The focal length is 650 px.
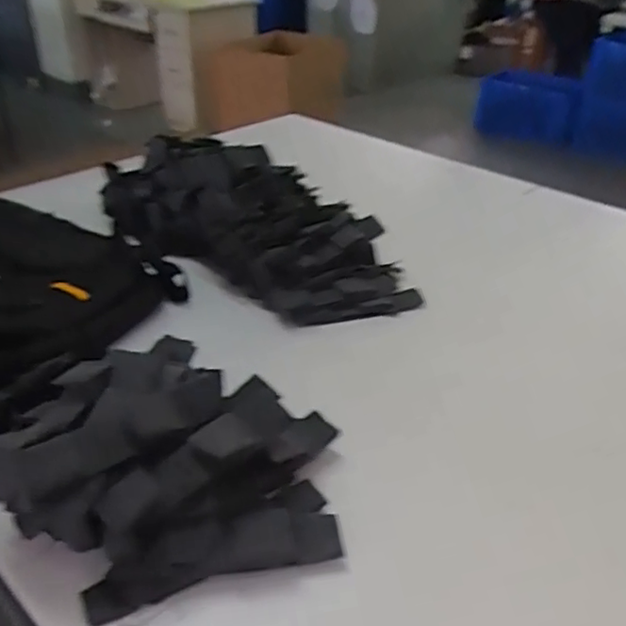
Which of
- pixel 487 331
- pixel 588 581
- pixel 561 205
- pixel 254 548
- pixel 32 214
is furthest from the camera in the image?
pixel 561 205

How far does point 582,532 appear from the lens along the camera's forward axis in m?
0.828

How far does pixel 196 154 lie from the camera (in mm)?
1190

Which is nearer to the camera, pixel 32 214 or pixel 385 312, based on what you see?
pixel 385 312

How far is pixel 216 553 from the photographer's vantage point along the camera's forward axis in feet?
1.863

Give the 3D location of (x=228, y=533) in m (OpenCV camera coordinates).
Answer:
(-0.075, 0.196, 0.576)

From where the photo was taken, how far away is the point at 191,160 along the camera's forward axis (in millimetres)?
1185

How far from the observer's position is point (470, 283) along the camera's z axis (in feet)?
3.498

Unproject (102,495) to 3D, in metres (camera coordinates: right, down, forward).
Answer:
(-0.178, 0.154, 0.548)

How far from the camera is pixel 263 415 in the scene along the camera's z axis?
654 millimetres

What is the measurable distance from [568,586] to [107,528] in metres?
0.596

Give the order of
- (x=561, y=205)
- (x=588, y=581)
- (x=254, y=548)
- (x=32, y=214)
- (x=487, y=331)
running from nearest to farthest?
(x=254, y=548), (x=588, y=581), (x=487, y=331), (x=32, y=214), (x=561, y=205)

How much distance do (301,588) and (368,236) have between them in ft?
2.067

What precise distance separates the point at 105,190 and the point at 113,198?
0.033 metres

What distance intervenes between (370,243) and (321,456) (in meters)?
0.470

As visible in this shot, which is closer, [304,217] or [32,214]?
[304,217]

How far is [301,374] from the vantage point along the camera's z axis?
920 mm

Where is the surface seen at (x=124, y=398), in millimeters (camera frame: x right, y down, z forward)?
(-182, 82, 624)

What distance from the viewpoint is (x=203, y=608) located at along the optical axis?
55.6 cm

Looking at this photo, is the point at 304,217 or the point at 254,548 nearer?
the point at 254,548

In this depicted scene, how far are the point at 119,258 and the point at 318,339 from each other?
0.317 meters

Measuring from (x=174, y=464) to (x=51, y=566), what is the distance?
0.507 feet

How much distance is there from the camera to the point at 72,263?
40.56 inches
